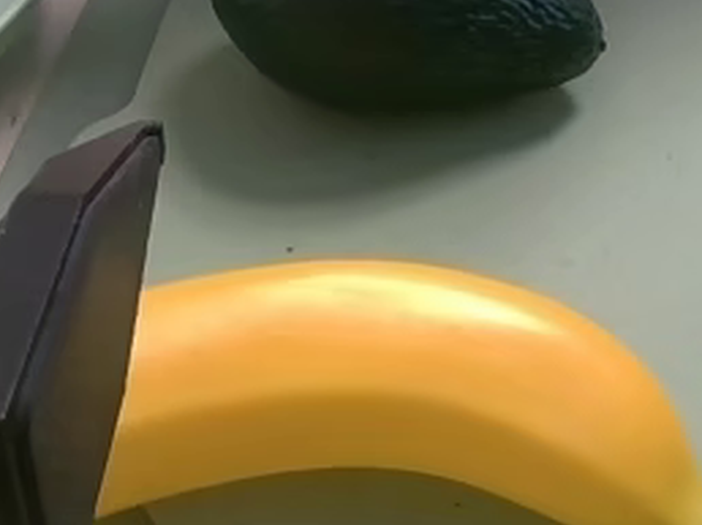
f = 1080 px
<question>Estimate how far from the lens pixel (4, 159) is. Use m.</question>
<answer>0.241 meters</answer>
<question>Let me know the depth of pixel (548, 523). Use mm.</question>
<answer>183 millimeters</answer>
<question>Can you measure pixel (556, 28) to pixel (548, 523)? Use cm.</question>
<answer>10.9 centimeters</answer>
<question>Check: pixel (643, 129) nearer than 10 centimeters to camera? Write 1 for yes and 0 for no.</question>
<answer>0</answer>
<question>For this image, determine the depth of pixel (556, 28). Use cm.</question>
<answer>23.5 centimeters</answer>
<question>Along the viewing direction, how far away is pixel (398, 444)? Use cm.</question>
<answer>17.3 centimeters</answer>
